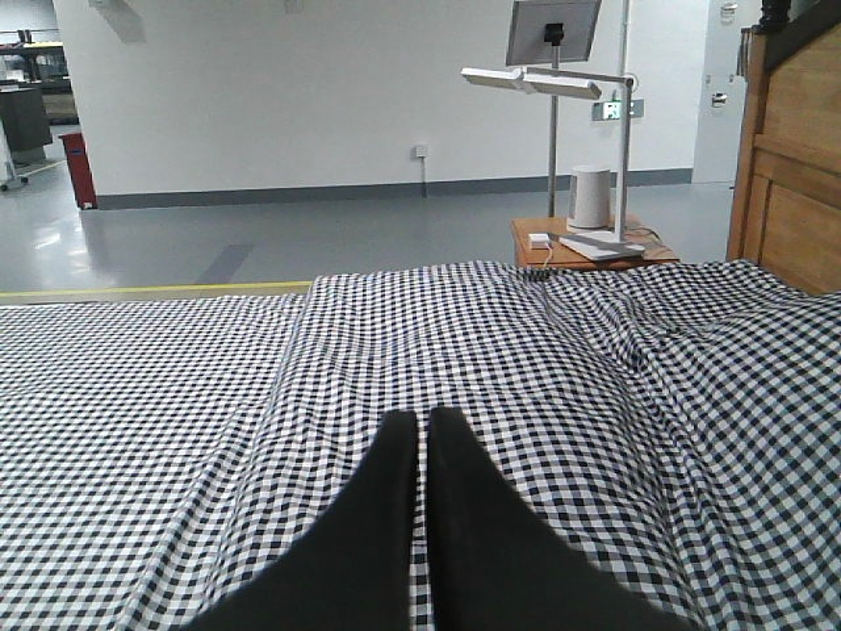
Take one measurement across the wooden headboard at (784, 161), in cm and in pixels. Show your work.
True span ≈ 51.5 cm
Opposite edges: (784, 29), (784, 279)
Apparent span = 279 - 29 = 250 px
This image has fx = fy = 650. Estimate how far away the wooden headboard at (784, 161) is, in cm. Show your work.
Distance from the camera = focal length × true span / apparent span = 650 × 51.5 / 250 = 133.9 cm
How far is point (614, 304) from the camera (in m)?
1.25
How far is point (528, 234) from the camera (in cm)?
182.5
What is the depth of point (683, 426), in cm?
86.4
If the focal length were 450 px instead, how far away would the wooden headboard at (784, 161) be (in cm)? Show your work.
Distance from the camera = focal length × true span / apparent span = 450 × 51.5 / 250 = 92.7 cm
